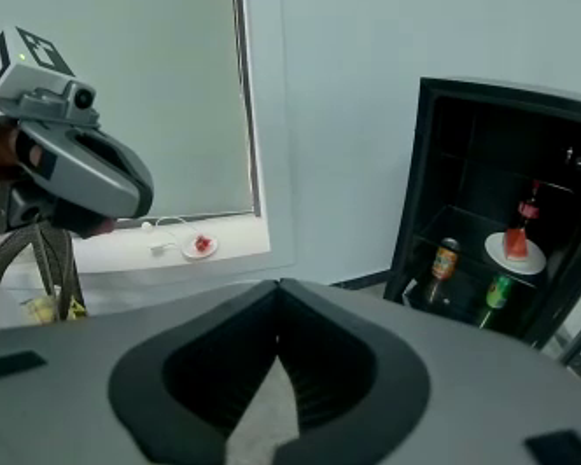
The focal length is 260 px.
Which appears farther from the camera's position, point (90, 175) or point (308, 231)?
point (308, 231)

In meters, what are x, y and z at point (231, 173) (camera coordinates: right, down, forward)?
(-0.222, -0.214, 0.962)

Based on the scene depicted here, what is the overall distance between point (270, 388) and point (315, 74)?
1099mm

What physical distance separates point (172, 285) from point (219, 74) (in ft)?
2.787

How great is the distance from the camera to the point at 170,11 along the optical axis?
584mm

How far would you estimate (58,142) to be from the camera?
13.1 centimetres

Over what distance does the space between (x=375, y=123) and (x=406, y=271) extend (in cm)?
51.3

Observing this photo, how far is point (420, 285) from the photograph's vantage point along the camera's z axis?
78.0 cm

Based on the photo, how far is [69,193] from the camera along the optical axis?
0.138 metres

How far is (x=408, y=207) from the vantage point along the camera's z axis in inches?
23.22

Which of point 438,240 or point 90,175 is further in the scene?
point 438,240

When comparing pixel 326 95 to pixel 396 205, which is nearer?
pixel 326 95

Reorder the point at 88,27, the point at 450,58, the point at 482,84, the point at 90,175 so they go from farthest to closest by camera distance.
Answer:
the point at 450,58 → the point at 88,27 → the point at 482,84 → the point at 90,175

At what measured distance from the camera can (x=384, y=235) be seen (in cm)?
117.7

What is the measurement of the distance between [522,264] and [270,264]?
853mm

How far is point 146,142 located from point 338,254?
0.893 metres

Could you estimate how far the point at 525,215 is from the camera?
0.540 meters

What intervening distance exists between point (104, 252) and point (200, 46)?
0.927 meters

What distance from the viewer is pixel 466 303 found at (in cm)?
75.3

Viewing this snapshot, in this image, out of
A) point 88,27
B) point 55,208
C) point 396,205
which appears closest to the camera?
point 55,208

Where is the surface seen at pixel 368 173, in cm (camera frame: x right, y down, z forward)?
(29.8, -21.4, 96.7)

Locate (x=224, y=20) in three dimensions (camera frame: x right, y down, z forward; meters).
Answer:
(-0.212, -0.650, 0.634)

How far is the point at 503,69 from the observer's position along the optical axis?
0.815 m
